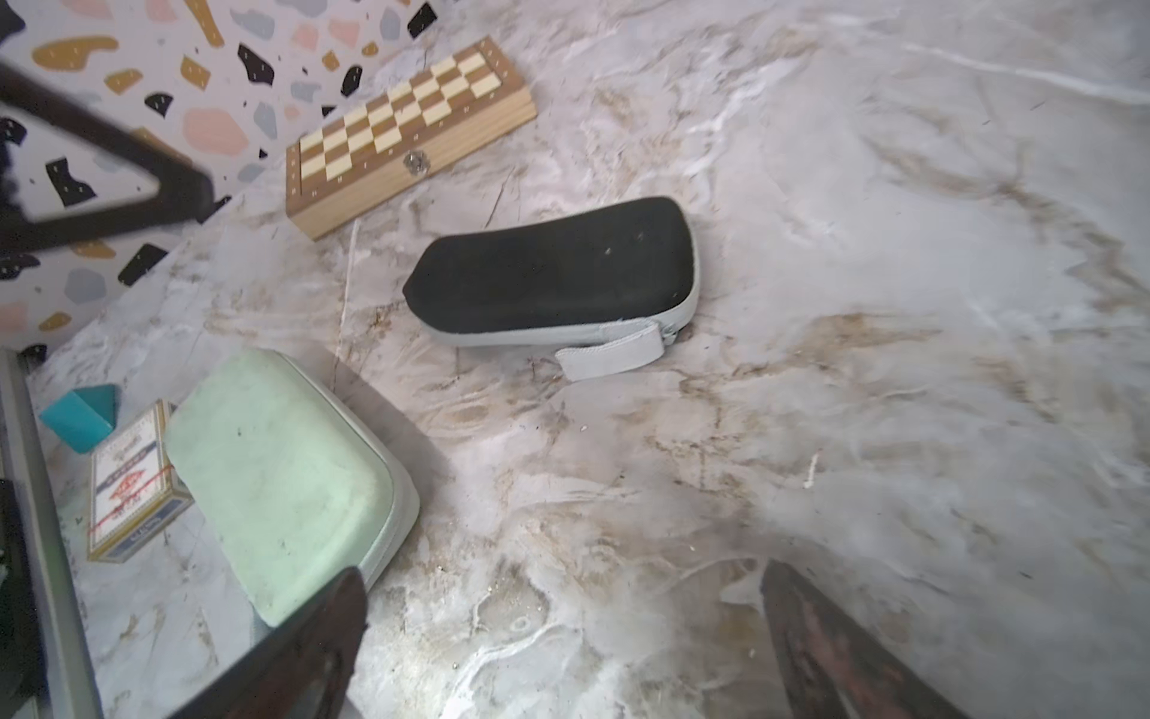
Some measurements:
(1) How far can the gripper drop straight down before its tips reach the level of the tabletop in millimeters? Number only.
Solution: 103
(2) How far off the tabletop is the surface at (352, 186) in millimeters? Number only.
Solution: 26
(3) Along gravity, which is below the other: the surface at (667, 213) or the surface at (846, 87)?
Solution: surface at (846, 87)
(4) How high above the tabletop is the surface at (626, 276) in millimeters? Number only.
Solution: 42
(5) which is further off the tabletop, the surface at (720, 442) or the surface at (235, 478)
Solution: surface at (235, 478)
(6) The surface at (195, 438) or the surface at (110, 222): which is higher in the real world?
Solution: surface at (110, 222)
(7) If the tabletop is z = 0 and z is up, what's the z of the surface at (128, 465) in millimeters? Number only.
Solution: 18
